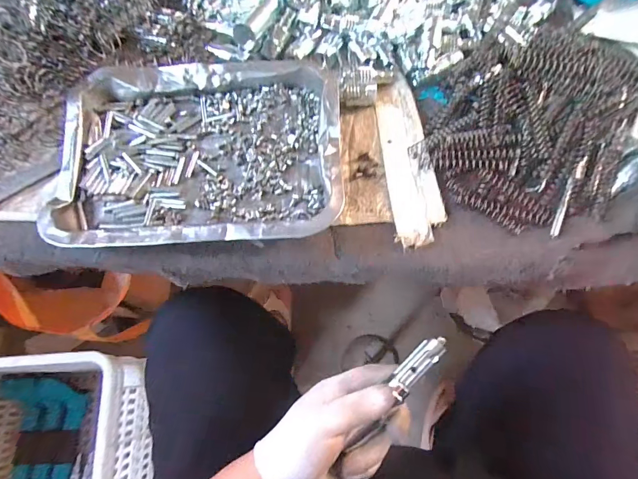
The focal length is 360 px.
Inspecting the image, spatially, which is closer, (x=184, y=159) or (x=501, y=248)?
(x=501, y=248)

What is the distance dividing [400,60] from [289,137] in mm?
147

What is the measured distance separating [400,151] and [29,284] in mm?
640

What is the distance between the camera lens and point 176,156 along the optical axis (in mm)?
339

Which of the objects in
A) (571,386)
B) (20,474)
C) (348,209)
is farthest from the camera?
(20,474)

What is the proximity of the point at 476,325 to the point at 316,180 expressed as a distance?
623 mm

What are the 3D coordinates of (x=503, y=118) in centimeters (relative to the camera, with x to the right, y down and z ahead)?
(16.7, -10.9, 32.0)

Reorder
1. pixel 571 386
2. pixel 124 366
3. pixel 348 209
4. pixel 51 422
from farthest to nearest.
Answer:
pixel 51 422
pixel 124 366
pixel 571 386
pixel 348 209

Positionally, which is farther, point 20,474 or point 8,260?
point 20,474

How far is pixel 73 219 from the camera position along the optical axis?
314mm

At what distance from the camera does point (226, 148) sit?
342mm

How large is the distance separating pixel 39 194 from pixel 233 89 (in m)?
0.21

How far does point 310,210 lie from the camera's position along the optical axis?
30.5cm

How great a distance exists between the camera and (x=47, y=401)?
0.78 m

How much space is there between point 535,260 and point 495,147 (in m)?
0.10

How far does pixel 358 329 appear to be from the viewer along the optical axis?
0.90 metres

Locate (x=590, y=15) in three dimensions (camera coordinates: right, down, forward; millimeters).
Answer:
(309, -255, 404)

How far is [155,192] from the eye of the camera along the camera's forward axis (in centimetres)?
32.5

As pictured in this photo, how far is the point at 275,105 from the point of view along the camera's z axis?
0.35 meters

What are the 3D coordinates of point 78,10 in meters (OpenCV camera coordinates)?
(-0.229, -0.218, 0.338)

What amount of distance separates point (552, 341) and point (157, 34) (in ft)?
1.97

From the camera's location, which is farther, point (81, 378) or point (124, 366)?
point (81, 378)

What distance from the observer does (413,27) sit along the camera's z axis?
0.36 m
